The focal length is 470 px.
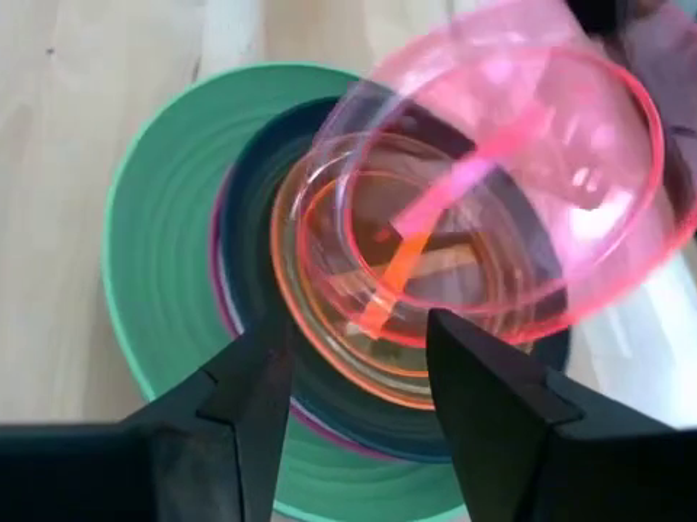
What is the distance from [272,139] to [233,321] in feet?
0.320

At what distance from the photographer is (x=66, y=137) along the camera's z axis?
0.257 meters

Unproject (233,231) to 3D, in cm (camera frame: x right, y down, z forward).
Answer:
(-5.3, -1.4, 21.1)

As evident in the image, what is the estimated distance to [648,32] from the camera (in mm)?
183

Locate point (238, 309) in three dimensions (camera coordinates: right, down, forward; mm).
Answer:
(-47, 21, 199)

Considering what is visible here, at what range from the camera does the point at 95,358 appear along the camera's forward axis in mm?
214

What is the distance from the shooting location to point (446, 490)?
0.709 ft

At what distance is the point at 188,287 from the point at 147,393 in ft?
0.204

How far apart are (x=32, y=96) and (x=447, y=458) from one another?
29.5cm

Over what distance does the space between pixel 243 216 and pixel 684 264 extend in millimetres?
439

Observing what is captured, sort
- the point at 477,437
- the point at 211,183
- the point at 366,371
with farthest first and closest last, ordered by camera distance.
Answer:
the point at 211,183 > the point at 366,371 > the point at 477,437

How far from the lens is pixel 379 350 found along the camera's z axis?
0.215 meters

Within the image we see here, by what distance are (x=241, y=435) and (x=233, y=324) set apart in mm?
145

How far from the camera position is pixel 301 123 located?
25.3cm

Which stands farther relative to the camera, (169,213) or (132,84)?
(132,84)

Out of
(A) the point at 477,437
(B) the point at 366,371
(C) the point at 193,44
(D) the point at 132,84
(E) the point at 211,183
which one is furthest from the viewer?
(C) the point at 193,44

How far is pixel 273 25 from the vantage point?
37.2 centimetres

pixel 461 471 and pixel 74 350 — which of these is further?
pixel 74 350

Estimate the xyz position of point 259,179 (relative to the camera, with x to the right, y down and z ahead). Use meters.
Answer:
(-0.044, -0.041, 0.229)

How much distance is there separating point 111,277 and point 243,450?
0.149m

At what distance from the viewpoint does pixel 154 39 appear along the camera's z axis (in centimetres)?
31.6

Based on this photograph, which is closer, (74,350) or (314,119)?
(74,350)

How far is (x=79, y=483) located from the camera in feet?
0.111
